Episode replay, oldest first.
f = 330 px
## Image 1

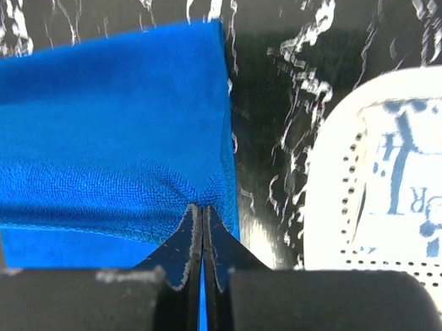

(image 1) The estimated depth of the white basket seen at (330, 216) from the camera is 337 mm.
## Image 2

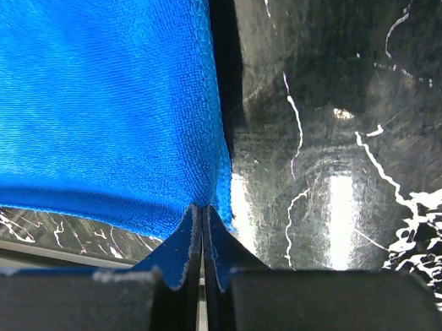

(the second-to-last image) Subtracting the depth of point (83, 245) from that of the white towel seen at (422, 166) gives -47 mm.
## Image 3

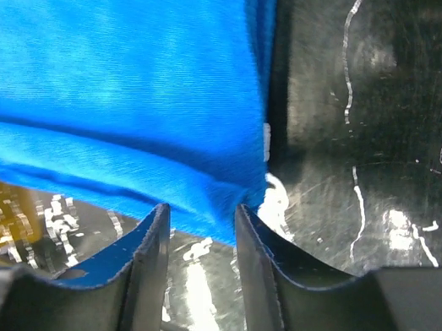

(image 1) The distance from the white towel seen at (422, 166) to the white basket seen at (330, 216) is 95 mm.
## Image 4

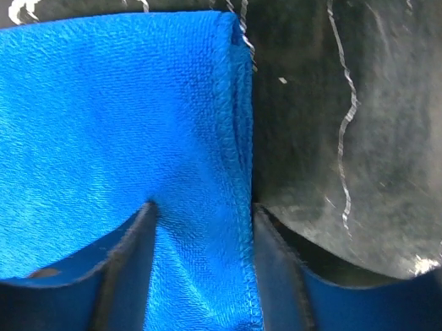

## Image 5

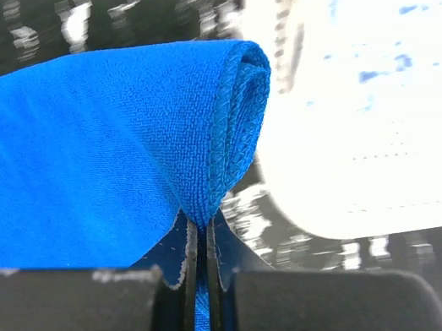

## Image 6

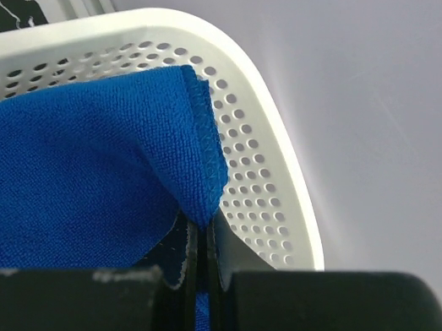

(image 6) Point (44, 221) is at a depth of 134 mm.
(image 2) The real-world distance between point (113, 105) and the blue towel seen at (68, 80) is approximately 26 mm.
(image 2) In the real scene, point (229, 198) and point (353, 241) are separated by 70 mm, point to point.
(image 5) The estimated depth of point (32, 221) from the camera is 194 mm.
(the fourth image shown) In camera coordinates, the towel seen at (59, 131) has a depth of 136 mm.
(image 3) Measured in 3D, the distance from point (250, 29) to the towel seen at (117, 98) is 97 mm.
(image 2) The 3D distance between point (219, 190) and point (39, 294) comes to 144 mm.
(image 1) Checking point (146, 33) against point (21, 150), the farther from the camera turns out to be point (146, 33).
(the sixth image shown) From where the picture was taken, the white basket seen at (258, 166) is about 238 mm away.
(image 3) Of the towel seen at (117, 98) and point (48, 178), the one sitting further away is point (48, 178).
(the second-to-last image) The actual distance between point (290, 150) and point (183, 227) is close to 203 mm.
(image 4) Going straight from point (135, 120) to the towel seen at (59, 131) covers 36 mm.
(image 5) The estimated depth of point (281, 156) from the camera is 295 mm.
